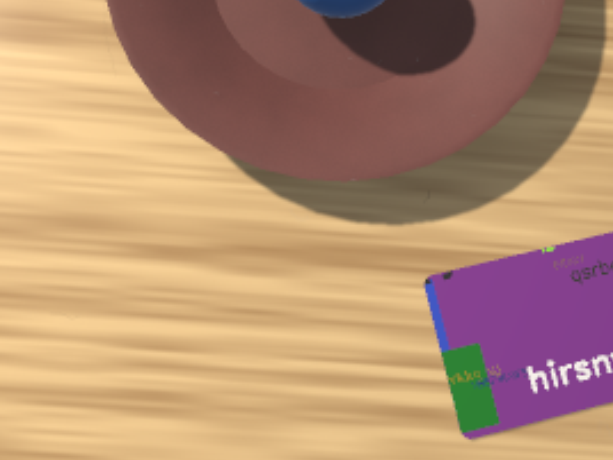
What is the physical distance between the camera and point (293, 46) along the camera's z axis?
0.284 meters

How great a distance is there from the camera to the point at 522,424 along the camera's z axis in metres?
0.274

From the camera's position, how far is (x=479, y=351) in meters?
0.277

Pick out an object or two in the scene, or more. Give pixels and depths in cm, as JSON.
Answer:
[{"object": "plate", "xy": [289, 58], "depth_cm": 28.3}, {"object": "card", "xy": [563, 328], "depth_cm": 27.8}]

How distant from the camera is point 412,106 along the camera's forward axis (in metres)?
0.275

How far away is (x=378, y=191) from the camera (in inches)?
11.13

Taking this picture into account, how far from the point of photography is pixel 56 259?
11.02 inches

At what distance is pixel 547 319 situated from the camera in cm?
27.8

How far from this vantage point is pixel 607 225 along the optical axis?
0.925 ft
